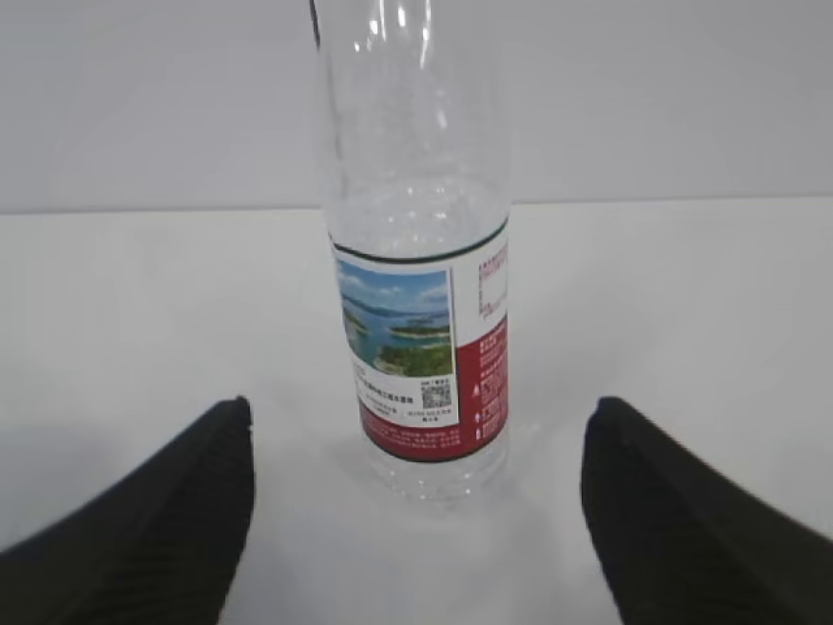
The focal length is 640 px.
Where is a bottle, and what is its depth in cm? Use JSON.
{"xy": [385, 155], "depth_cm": 18.6}
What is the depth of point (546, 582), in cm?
23.9
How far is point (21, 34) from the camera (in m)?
0.447
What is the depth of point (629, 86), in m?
0.429
